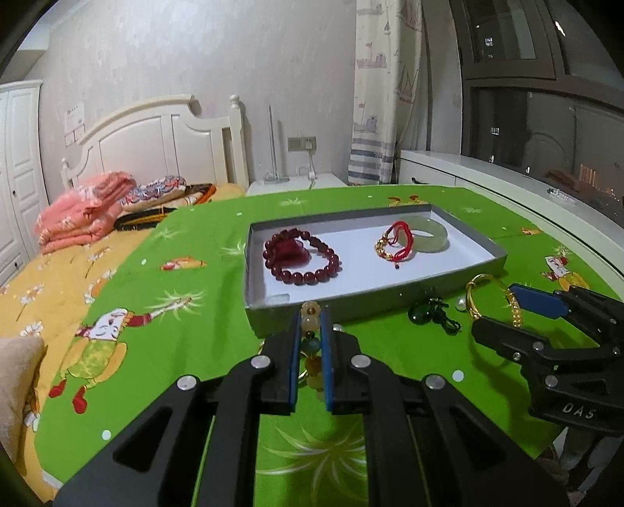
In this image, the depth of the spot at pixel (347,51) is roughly 106 cm.
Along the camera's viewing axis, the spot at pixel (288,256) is 26 cm out.
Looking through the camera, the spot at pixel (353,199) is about 47 cm away.
